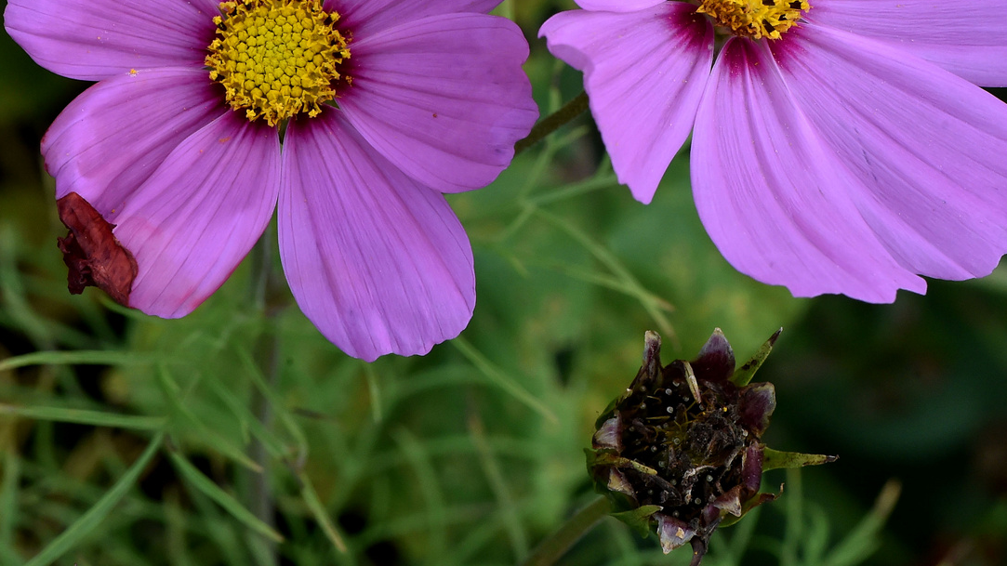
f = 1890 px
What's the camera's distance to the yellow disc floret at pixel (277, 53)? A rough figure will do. 19 centimeters
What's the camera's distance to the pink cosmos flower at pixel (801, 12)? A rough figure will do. 22 centimeters
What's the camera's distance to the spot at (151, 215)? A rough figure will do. 18 centimeters
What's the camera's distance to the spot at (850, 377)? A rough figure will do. 36 centimeters
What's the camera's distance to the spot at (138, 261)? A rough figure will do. 18 centimeters
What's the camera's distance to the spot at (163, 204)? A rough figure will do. 19 centimeters
